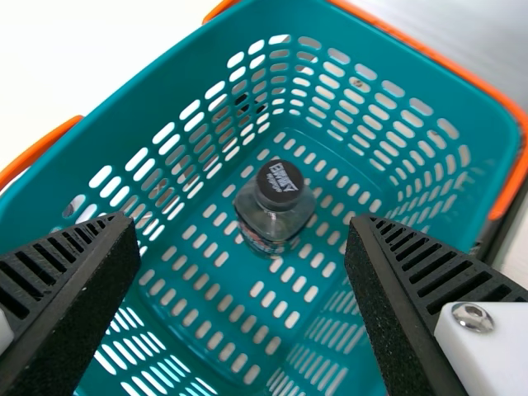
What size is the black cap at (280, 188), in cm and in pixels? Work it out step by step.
Real span ~ 4.1 cm
Opposite edges: (280, 159), (280, 210)
Span in pixels = 210 - 159 = 51 px
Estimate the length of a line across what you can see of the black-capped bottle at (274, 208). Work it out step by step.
Real span ~ 6.4 cm
Opposite edges: (248, 181), (298, 232)
Span in pixels = sqrt((298 - 248)**2 + (232 - 181)**2) = 71 px
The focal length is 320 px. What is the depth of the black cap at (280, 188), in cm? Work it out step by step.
Depth = focal length * real span / span in pixels = 320 * 4.1 / 51 = 25.7 cm
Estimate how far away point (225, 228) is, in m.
0.408
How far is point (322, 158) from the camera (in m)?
0.452
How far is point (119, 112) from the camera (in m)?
0.239
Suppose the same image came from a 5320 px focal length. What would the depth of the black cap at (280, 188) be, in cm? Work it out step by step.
Depth = focal length * real span / span in pixels = 5320 * 4.1 / 51 = 427.7 cm
